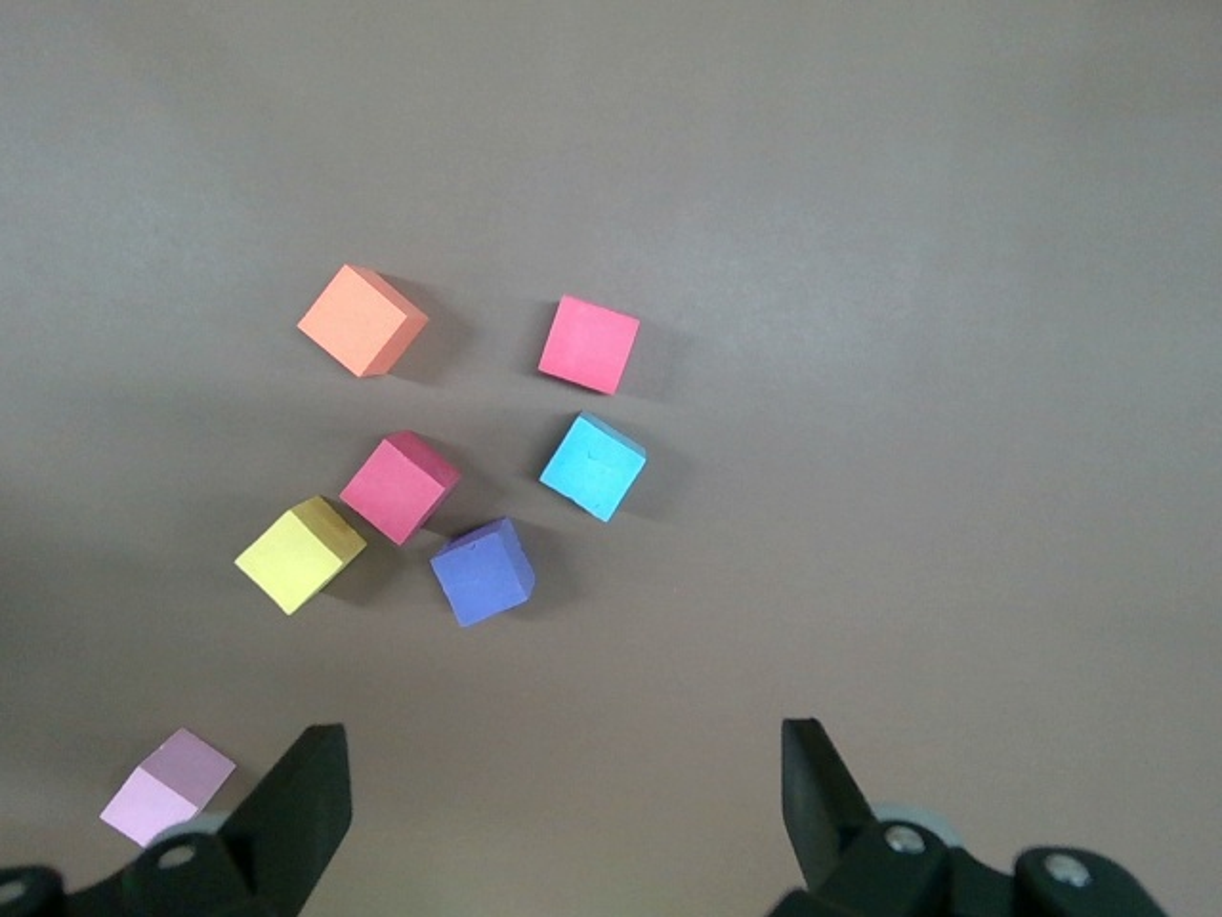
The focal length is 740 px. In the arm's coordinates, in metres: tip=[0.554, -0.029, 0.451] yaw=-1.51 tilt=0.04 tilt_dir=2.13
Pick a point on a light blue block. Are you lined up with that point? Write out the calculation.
Light blue block: pixel (596, 463)
Going straight down, the gripper lands at: (616, 468)
Error right in the image ≈ -0.016 m
Error up in the image ≈ 0.004 m
Image right, in the arm's axes = (cos(yaw), sin(yaw)) = (cos(-1.51), sin(-1.51)) = (0.061, -0.998)
Image up, in the arm's axes = (-sin(yaw), cos(yaw)) = (0.998, 0.061)
Move = error right × image right + error up × image up = -0.016 × (0.061, -0.998) + 0.004 × (0.998, 0.061) = (0.003, 0.016) m
Goal = tip + move = (0.554, -0.029) + (0.003, 0.016) = (0.557, -0.013) m
Length of the move = √(0.003² + 0.016²) = 0.016 m
Lined up (within 0.02 m)? 0.016 < 0.02, so yes
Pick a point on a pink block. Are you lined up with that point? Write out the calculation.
Pink block: pixel (405, 478)
Going straight down, the gripper lands at: (616, 468)
Error right in the image ≈ -0.161 m
Error up in the image ≈ -0.006 m
Image right, in the arm's axes = (cos(yaw), sin(yaw)) = (cos(-1.51), sin(-1.51)) = (0.061, -0.998)
Image up, in the arm's axes = (-sin(yaw), cos(yaw)) = (0.998, 0.061)
Move = error right × image right + error up × image up = -0.161 × (0.061, -0.998) + (-0.006) × (0.998, 0.061) = (-0.016, 0.160) m
Goal = tip + move = (0.554, -0.029) + (-0.016, 0.160) = (0.538, 0.131) m
Length of the move = √((-0.016)² + 0.160²) = 0.161 m
Lined up (within 0.02 m)? 0.161 ≥ 0.02, so no
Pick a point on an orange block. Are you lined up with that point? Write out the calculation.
Orange block: pixel (363, 319)
Going straight down, the gripper lands at: (616, 468)
Error right in the image ≈ -0.184 m
Error up in the image ≈ 0.112 m
Image right, in the arm's axes = (cos(yaw), sin(yaw)) = (cos(-1.51), sin(-1.51)) = (0.061, -0.998)
Image up, in the arm's axes = (-sin(yaw), cos(yaw)) = (0.998, 0.061)
Move = error right × image right + error up × image up = -0.184 × (0.061, -0.998) + 0.112 × (0.998, 0.061) = (0.101, 0.190) m
Goal = tip + move = (0.554, -0.029) + (0.101, 0.190) = (0.655, 0.161) m
Length of the move = √(0.101² + 0.190²) = 0.215 m
Lined up (within 0.02 m)? 0.215 ≥ 0.02, so no
